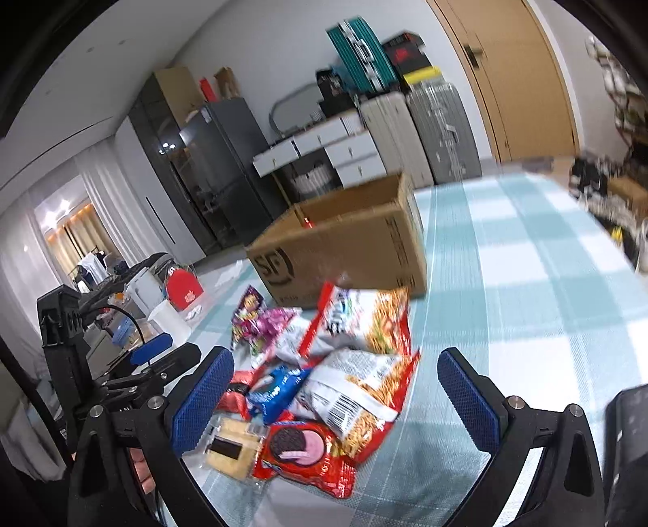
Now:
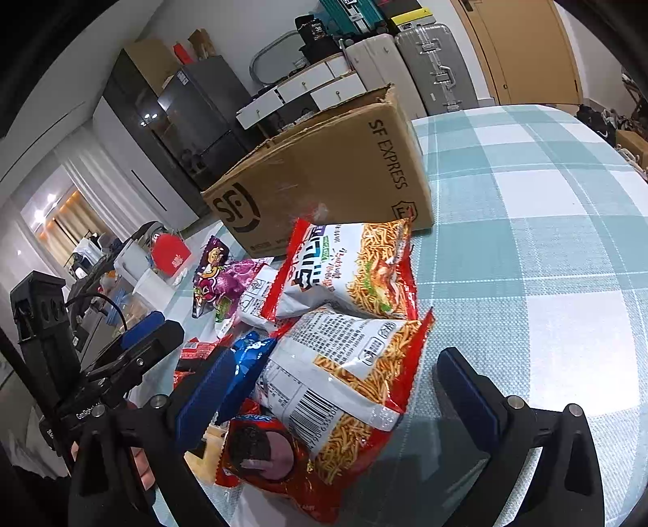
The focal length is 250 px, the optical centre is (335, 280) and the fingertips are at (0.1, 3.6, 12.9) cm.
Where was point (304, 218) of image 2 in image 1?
[330, 282]
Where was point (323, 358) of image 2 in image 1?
[351, 376]
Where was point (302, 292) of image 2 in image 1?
[331, 337]
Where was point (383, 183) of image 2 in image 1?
[391, 261]
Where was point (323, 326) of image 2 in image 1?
[349, 357]
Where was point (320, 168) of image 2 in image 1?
[347, 247]
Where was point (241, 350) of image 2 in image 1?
[281, 377]
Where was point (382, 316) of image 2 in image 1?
[387, 354]
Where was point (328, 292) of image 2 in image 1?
[350, 338]
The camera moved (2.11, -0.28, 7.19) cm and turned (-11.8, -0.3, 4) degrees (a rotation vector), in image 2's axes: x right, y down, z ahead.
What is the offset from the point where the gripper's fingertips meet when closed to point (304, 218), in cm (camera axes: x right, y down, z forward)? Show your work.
Same point in image 1: (330, 282)
Lens distortion: small
With the camera's turn undone = (330, 282) rotated by (11.8, 0.3, -4) degrees = (330, 230)
Disparity in x = 330 - 304 = 26 px
Pixels from centre = 330 - 335 = -5 px
Depth = (focal length * move right - pixels from centre * move ahead) / disparity = (250 * 2.11 - (-5) * 7.19) / 26 = (527.5 - (-35.95)) / 26 = 563.45 / 26 = 21.7 cm
Right of the camera ~ -2.8 cm
Down from the camera ~ -5.5 cm
Offset = (right, down, depth) - fingertips = (-2.8, -5.5, 21.7) - (0.1, 3.6, 12.9) = (-2.9, -9.1, 8.8) cm
Would closing now pinch that exact spot? no
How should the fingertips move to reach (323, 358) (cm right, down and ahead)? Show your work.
Same point in image 1: (351, 376)
Lens distortion: too large to triangulate
Depth ~ 10.1 cm
Right of the camera = (x - centre x) * depth / focal length = (323 - 335) * 10.1 / 250 = -0.5 cm
Down from the camera = (y - centre y) * depth / focal length = (358 - 280) * 10.1 / 250 = 3.2 cm
Offset = (right, down, depth) - fingertips = (-0.5, 3.2, 10.1) - (0.1, 3.6, 12.9) = (-0.6, -0.4, -2.8) cm
Would closing now pinch that exact spot? maybe
